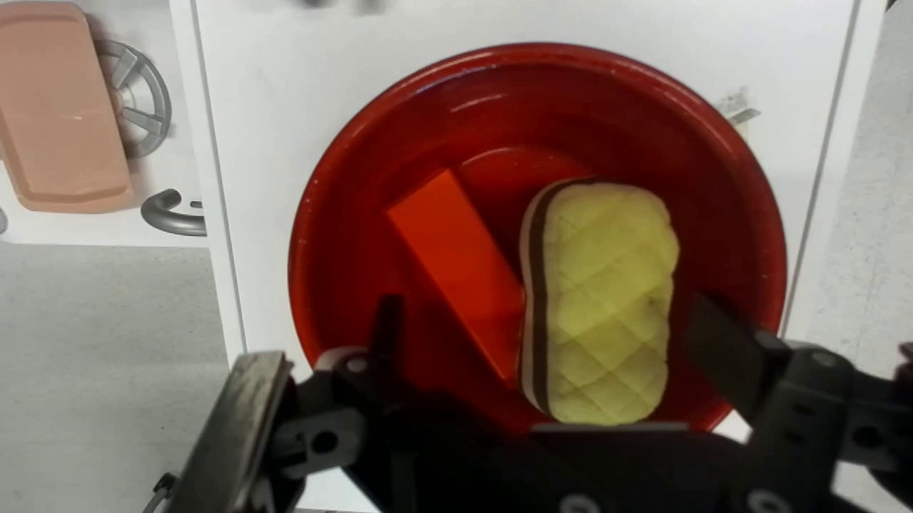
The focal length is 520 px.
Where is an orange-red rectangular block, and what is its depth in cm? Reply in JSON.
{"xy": [456, 266], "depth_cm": 20.1}
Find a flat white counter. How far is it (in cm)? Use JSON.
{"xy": [78, 232], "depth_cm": 65.7}
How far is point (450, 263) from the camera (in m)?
0.20
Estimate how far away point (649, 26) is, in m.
0.19
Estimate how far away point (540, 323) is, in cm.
17.4
